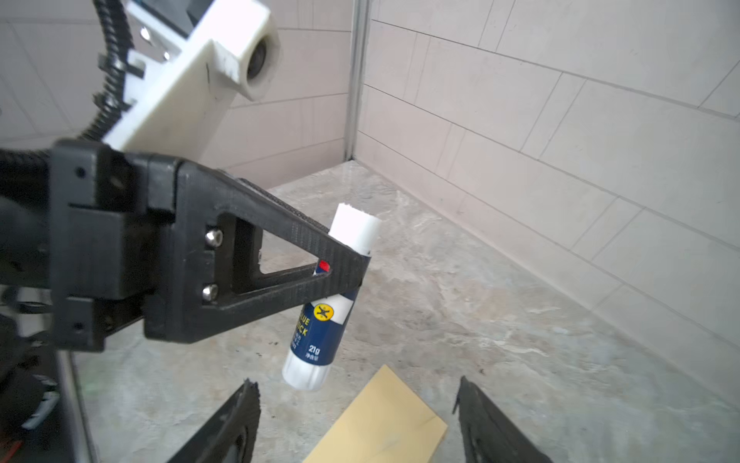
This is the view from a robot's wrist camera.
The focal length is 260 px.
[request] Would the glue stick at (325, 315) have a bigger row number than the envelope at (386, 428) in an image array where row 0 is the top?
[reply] no
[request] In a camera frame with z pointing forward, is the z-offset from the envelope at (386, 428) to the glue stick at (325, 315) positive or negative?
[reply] negative
